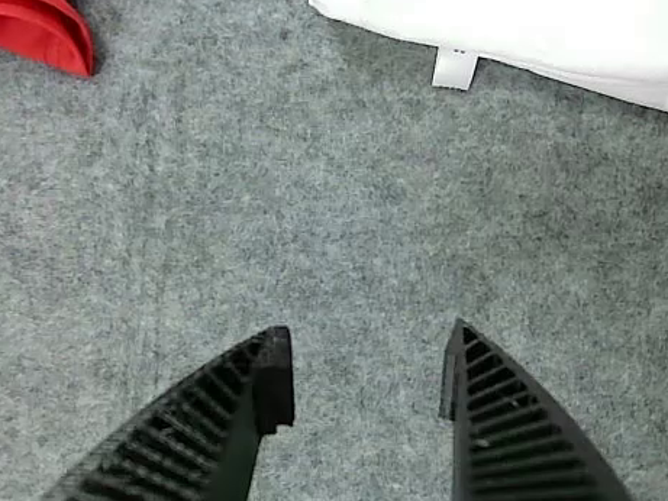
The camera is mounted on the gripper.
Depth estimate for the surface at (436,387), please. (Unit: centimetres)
24.7
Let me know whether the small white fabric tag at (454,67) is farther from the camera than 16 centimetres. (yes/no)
Yes
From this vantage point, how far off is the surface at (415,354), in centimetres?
24.7
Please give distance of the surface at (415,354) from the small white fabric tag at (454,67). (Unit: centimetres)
10.7
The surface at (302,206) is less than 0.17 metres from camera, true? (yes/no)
No
